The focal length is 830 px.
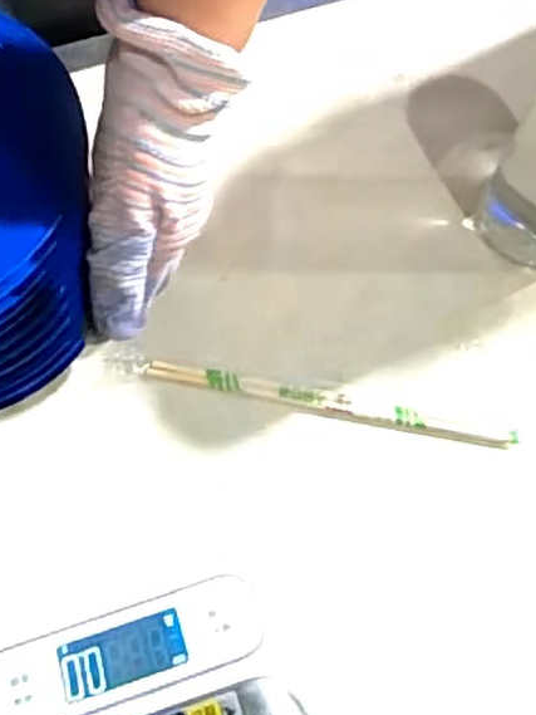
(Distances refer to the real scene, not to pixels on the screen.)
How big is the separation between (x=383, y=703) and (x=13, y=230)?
11.13 inches

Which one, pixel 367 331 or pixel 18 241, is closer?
pixel 18 241

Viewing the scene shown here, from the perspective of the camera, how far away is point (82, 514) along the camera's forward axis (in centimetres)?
43.1

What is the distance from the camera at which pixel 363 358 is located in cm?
45.3

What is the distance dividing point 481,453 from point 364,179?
0.177 m

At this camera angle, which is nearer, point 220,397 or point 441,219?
point 220,397

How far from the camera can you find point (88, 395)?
446mm

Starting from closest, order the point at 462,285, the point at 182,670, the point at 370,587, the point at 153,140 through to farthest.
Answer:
1. the point at 153,140
2. the point at 182,670
3. the point at 370,587
4. the point at 462,285

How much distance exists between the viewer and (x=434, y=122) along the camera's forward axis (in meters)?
0.524

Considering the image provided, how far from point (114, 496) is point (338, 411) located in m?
0.125

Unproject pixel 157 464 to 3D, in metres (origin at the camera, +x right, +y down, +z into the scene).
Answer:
(-0.058, 0.055, 0.441)

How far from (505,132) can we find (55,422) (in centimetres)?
32.7

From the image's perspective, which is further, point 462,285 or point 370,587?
point 462,285

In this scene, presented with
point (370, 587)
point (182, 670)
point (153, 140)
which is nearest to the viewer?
point (153, 140)

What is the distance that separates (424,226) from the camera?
493 millimetres

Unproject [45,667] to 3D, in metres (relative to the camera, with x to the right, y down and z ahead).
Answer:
(-0.099, 0.137, 0.380)

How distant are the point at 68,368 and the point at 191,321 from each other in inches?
2.80

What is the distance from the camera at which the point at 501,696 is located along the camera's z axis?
0.413m

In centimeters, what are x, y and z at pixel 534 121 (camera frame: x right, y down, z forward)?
(13.6, -12.1, 42.0)

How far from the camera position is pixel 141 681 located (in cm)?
37.9

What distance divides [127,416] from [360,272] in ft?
0.509

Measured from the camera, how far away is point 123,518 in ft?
1.424

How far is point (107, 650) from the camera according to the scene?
38.6cm
